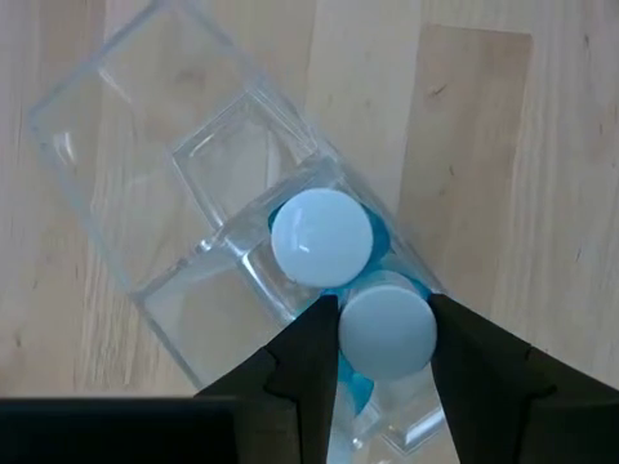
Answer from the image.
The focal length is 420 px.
Q: Which one is more distant from the lens: the point at (519, 371) or the point at (222, 261)?
A: point at (222, 261)
Q: i need the depth for the point at (127, 125)
Report lengths in centimeters. Number only.
A: 18.4
Q: Please report the distance between the lens and the point at (463, 44). Report lengths in centimeters. Number only.
A: 16.7
